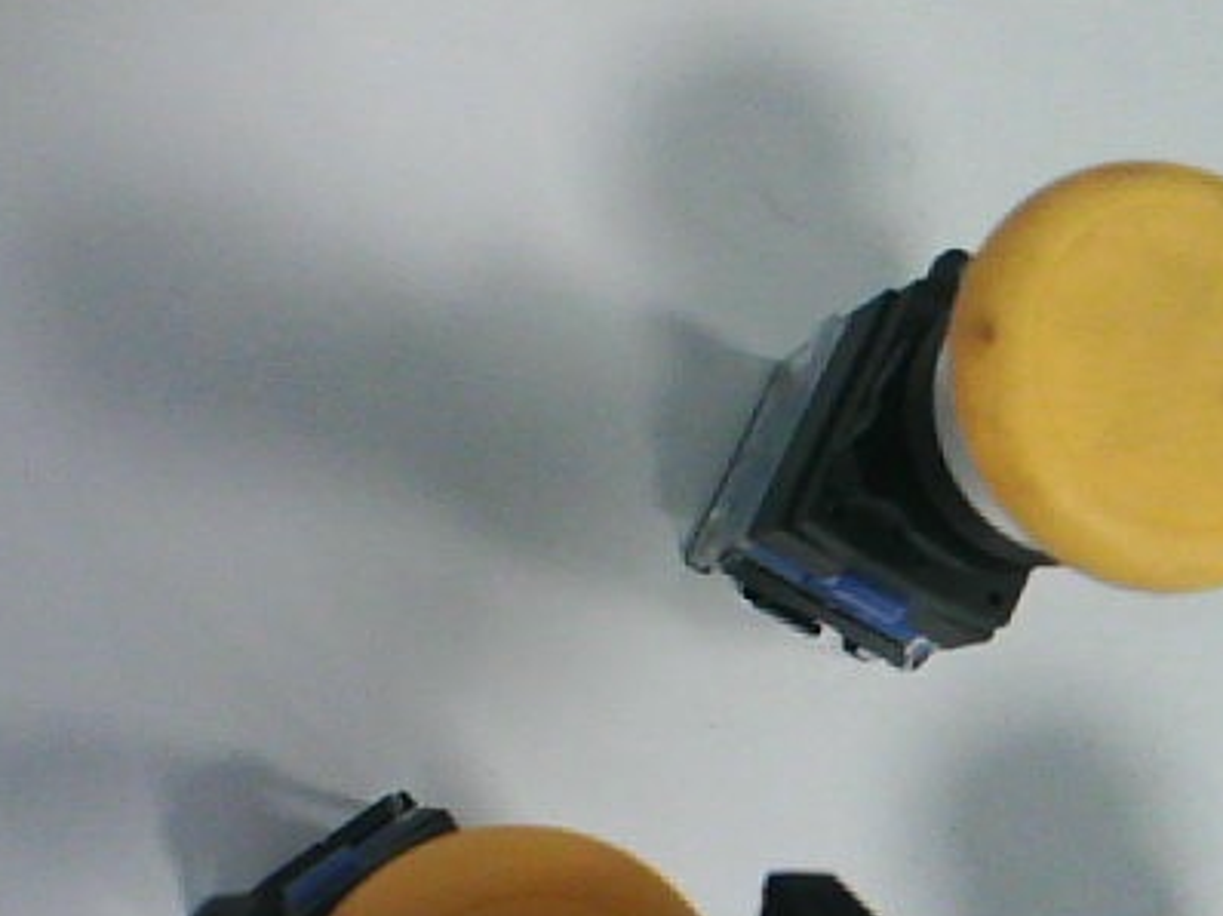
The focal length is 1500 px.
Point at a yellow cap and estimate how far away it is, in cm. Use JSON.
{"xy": [1153, 333], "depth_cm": 13.7}
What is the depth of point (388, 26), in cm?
21.1
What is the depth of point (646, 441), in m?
0.212
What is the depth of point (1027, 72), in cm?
22.8
